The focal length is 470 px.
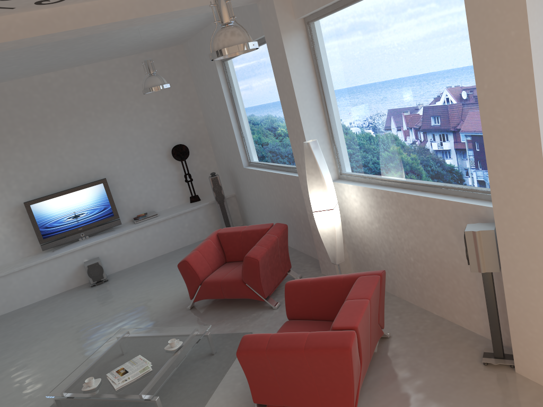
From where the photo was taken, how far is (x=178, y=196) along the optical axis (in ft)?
29.7

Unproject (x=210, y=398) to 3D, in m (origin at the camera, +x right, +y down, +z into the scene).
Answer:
(-0.53, 1.69, 4.07)

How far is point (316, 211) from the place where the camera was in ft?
16.2

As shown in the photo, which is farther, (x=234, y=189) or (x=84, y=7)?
(x=234, y=189)

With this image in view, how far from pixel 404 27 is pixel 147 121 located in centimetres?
589

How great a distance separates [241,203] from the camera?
868cm

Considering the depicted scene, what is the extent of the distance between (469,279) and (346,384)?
4.71 ft

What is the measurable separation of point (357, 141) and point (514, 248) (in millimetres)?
2151

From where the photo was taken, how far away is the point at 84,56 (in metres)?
7.17

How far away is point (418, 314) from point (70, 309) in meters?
5.05

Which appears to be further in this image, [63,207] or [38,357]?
[63,207]

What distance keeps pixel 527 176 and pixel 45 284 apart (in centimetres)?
733

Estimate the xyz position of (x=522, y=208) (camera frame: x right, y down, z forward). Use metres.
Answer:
(1.57, 0.03, 2.94)

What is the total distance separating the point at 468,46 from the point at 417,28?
1.69ft

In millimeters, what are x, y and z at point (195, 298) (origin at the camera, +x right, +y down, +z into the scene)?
(-932, 1173, 5798)

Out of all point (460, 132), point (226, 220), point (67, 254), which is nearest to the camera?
point (460, 132)

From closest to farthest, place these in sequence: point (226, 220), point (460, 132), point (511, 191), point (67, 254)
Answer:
point (511, 191)
point (460, 132)
point (67, 254)
point (226, 220)

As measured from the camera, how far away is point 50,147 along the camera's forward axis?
26.4 feet

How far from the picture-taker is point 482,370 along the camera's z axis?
3.57m

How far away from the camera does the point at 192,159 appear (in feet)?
29.8

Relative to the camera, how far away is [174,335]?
186 inches

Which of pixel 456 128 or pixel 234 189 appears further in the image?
pixel 234 189

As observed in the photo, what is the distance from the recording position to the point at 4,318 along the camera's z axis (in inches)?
289
